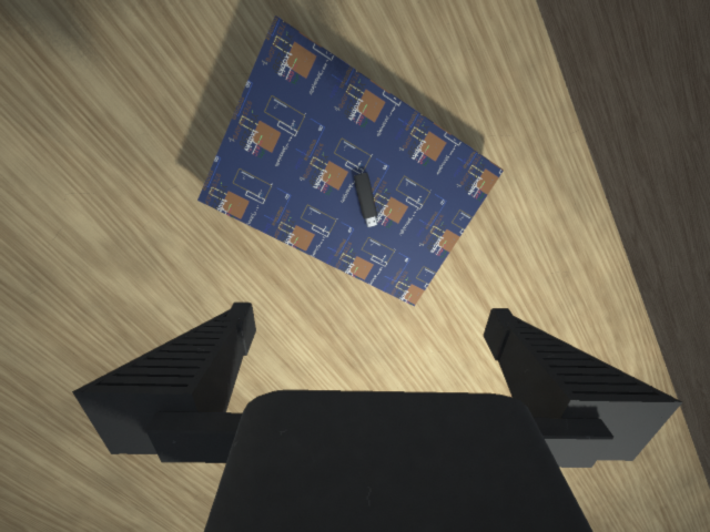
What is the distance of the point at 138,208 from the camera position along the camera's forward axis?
257mm

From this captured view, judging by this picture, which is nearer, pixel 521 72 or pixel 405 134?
pixel 405 134

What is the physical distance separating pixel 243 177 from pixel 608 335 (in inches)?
15.78

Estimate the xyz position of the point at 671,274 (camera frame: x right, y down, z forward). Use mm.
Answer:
(1303, 34, 1328)

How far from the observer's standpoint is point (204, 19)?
8.74 inches

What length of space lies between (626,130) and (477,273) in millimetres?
1236

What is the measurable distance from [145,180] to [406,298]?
0.23 metres

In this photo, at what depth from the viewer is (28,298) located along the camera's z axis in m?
0.27

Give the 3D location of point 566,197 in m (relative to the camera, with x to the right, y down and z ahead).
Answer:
(0.193, -0.062, 0.294)

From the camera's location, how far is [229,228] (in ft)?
0.89

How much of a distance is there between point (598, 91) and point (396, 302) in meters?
1.23

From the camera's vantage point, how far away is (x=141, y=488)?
1.149 ft

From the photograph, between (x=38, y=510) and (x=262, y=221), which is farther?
(x=38, y=510)

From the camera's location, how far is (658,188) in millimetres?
1195

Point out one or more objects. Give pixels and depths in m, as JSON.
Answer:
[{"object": "plug", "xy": [366, 198], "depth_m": 0.233}, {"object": "book", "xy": [318, 155], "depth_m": 0.225}]

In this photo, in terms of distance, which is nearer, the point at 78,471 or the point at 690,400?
the point at 78,471

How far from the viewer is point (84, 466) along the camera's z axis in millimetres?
333

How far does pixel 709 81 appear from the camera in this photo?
108.6 cm
